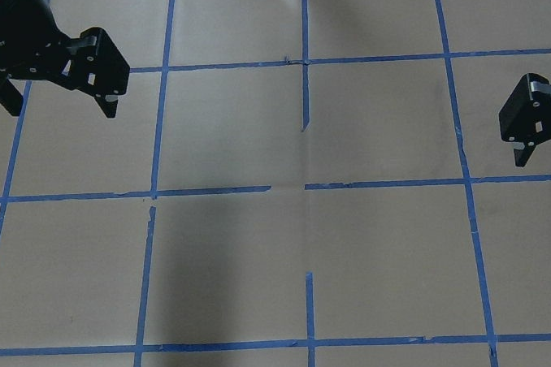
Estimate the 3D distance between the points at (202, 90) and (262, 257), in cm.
32.3
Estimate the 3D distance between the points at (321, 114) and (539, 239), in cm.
38.7
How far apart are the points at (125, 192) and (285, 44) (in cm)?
37.6
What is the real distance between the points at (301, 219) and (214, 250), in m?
0.137
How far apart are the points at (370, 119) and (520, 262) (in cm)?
32.1
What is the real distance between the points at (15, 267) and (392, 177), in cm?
59.1
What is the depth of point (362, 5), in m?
1.032
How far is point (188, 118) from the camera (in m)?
0.946
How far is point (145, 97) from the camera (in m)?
0.971
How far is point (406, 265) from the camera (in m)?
0.826
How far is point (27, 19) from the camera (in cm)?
40.4
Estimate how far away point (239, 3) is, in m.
1.046
